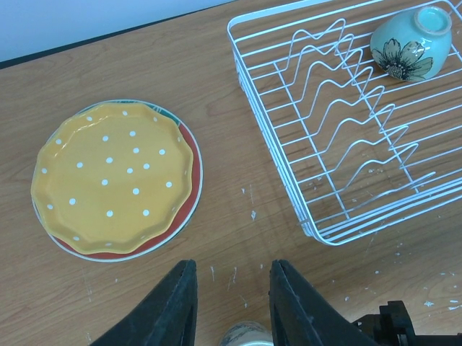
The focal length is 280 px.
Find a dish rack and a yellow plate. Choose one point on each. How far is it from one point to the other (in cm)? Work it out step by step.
Dish rack: pixel (364, 143), depth: about 43.9 cm
Yellow plate: pixel (111, 182), depth: about 35.5 cm
Offset across the image: about 36.5 cm
Depth offset = 43.9 - 35.5 = 8.4 cm
Distance = sqrt(offset across the image^2 + depth offset^2) = sqrt(36.5^2 + 8.4^2) = 37.5 cm
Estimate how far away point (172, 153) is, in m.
0.366
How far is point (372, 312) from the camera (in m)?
0.370
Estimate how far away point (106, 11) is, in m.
0.473
